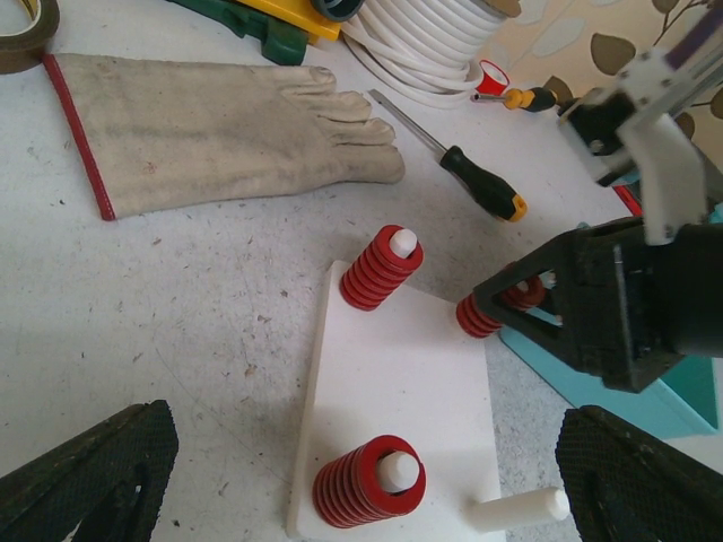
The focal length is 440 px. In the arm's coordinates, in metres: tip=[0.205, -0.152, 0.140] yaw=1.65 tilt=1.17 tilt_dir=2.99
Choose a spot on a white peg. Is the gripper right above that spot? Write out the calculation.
White peg: pixel (398, 471)
Where the gripper would land: (226, 525)
Gap right in the image ≈ 0.046 m
Gap up in the image ≈ 0.013 m
Image right, in the arm's axes = (cos(yaw), sin(yaw)) = (cos(1.65), sin(1.65)) = (-0.079, 0.997)
Image up, in the arm's axes = (-sin(yaw), cos(yaw)) = (-0.997, -0.079)
Move = gap right * image right + gap up * image up = 0.046 * (-0.079, 0.997) + 0.013 * (-0.997, -0.079) = (-0.017, 0.045) m
New position = tip + move = (0.205, -0.152) + (-0.017, 0.045) = (0.188, -0.107) m
Length of the move = sqrt((-0.017)^2 + 0.045^2) = 0.048 m
Lined up (within 0.02 m)? 0.048 >= 0.02, so no
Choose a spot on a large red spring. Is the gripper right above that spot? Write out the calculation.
Large red spring: pixel (350, 496)
Where the gripper would land: (226, 525)
Gap right in the image ≈ 0.036 m
Gap up in the image ≈ 0.007 m
Image right, in the arm's axes = (cos(yaw), sin(yaw)) = (cos(1.65), sin(1.65)) = (-0.079, 0.997)
Image up, in the arm's axes = (-sin(yaw), cos(yaw)) = (-0.997, -0.079)
Move = gap right * image right + gap up * image up = 0.036 * (-0.079, 0.997) + 0.007 * (-0.997, -0.079) = (-0.010, 0.035) m
New position = tip + move = (0.205, -0.152) + (-0.010, 0.035) = (0.195, -0.117) m
Length of the move = sqrt((-0.010)^2 + 0.035^2) = 0.036 m
Lined up (within 0.02 m)? 0.036 >= 0.02, so no
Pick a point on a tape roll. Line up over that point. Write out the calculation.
Tape roll: pixel (20, 47)
Where the gripper would land: (226, 525)
Gap right in the image ≈ -0.172 m
Gap up in the image ≈ 0.228 m
Image right, in the arm's axes = (cos(yaw), sin(yaw)) = (cos(1.65), sin(1.65)) = (-0.079, 0.997)
Image up, in the arm's axes = (-sin(yaw), cos(yaw)) = (-0.997, -0.079)
Move = gap right * image right + gap up * image up = -0.172 * (-0.079, 0.997) + 0.228 * (-0.997, -0.079) = (-0.214, -0.189) m
New position = tip + move = (0.205, -0.152) + (-0.214, -0.189) = (-0.009, -0.341) m
Length of the move = sqrt((-0.214)^2 + (-0.189)^2) = 0.286 m
Already lined up (within 0.02 m)? 0.286 >= 0.02, so no
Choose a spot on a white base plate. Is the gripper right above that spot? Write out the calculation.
White base plate: pixel (398, 372)
Where the gripper would land: (226, 525)
Gap right in the image ≈ 0.082 m
Gap up in the image ≈ 0.088 m
Image right, in the arm's axes = (cos(yaw), sin(yaw)) = (cos(1.65), sin(1.65)) = (-0.079, 0.997)
Image up, in the arm's axes = (-sin(yaw), cos(yaw)) = (-0.997, -0.079)
Move = gap right * image right + gap up * image up = 0.082 * (-0.079, 0.997) + 0.088 * (-0.997, -0.079) = (-0.094, 0.075) m
New position = tip + move = (0.205, -0.152) + (-0.094, 0.075) = (0.111, -0.077) m
Length of the move = sqrt((-0.094)^2 + 0.075^2) = 0.120 m
Lined up (within 0.02 m)? 0.120 >= 0.02, so no
